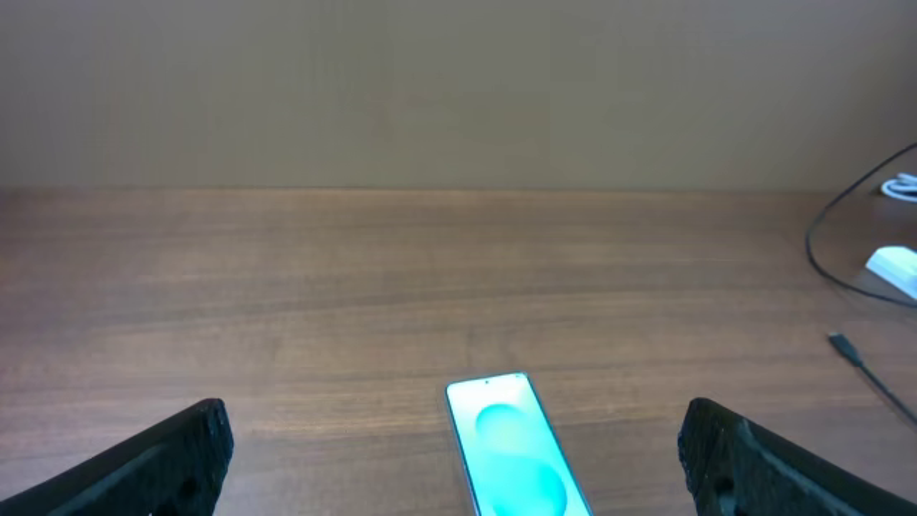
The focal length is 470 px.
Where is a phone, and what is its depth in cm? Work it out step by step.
Location: (517, 470)
Endpoints: (464, 463), (556, 439)
Size in the image = √((556 - 464)² + (463 - 439)²) = 95 px
True size ≈ 6.8 cm
Distance = focal length × true size / size in the image = 470 × 6.8 / 95 = 33.6 cm
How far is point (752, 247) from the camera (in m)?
0.579
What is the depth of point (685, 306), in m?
0.475
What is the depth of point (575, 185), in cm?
67.9
